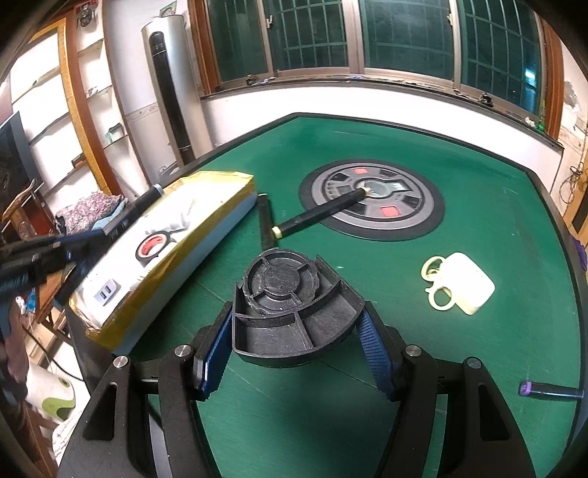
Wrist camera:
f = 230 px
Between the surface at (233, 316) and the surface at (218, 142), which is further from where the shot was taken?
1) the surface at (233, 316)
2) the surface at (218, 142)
2
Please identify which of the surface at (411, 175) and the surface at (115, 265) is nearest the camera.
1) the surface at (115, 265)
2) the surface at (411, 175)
1
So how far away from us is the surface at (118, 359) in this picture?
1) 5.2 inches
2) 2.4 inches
2
